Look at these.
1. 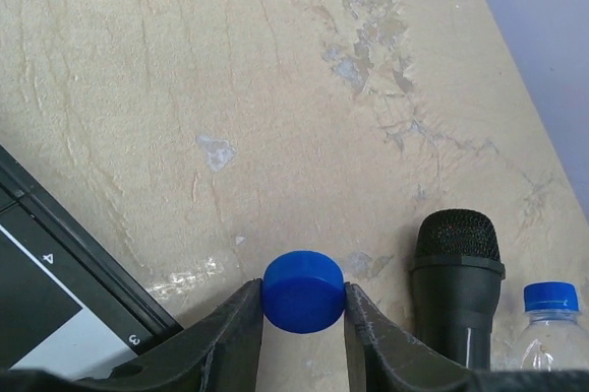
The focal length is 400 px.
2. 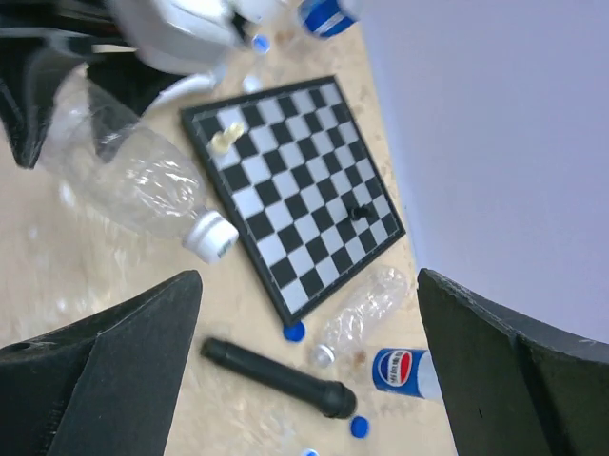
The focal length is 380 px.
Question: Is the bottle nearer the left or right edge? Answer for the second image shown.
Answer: left

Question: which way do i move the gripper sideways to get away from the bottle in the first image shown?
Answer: left

